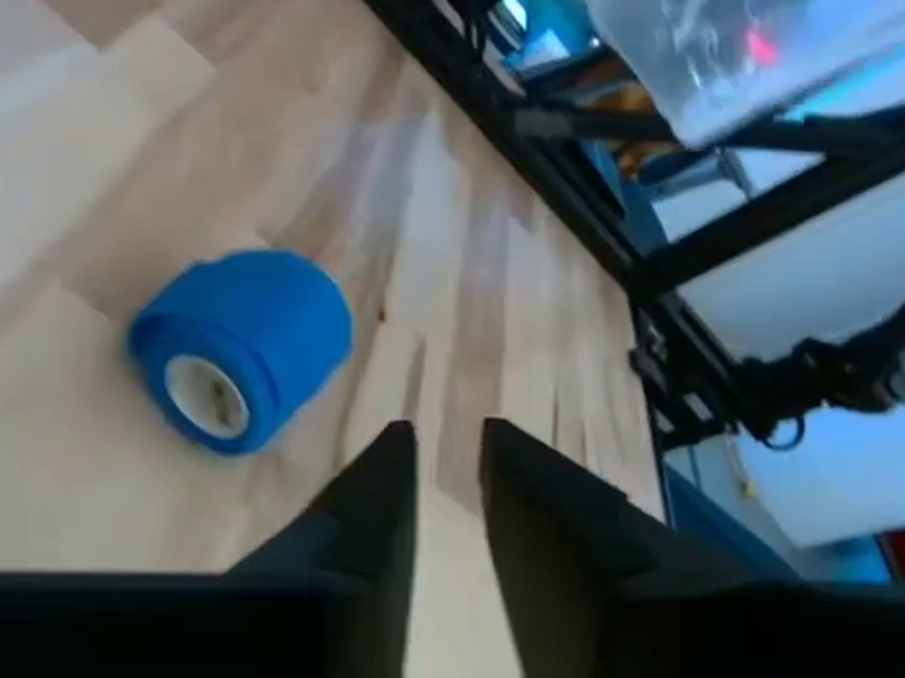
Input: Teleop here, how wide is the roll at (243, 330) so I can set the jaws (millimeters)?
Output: 70 mm
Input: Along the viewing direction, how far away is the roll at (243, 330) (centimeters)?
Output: I'd estimate 18.6 cm.
